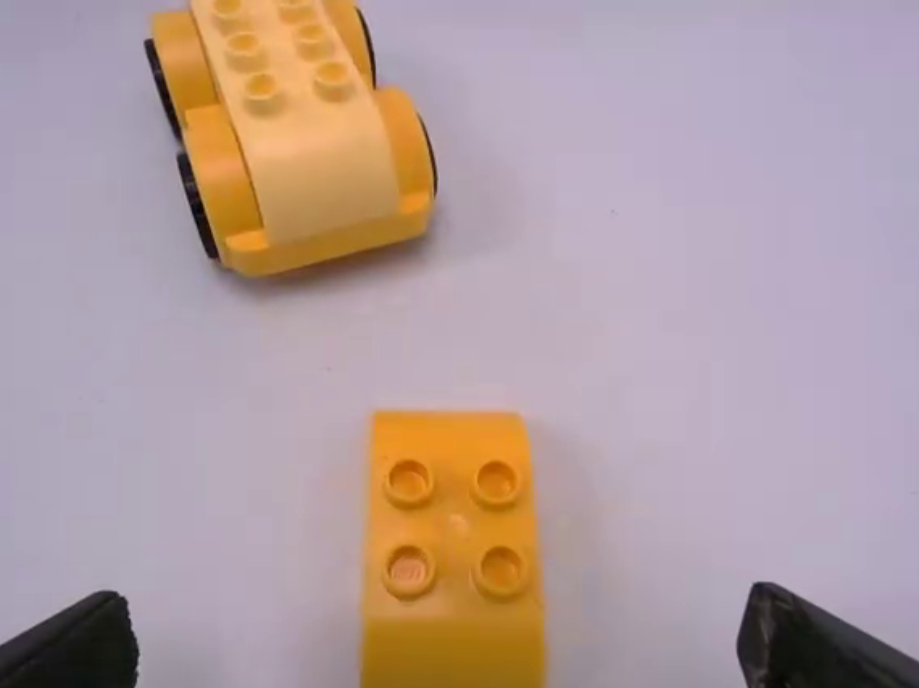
[request] If you cut the photo vertically between the car and the four-studded block at pixel (455, 567), would the four-studded block at pixel (455, 567) be on the left-hand piece?
[reply] no
[request] If this photo were rotated 180 degrees, which would then sit nearer the bottom edge, the four-studded block at pixel (455, 567) or the car?
[reply] the car
[request] Counting items across the picture from one side, which side, left or right, should you count from for the car to be counted before the four-studded block at pixel (455, 567)?
[reply] left
[request] Cropping slivers off the image's lower edge, which object is lost sooner, the four-studded block at pixel (455, 567) or the car?
[reply] the four-studded block
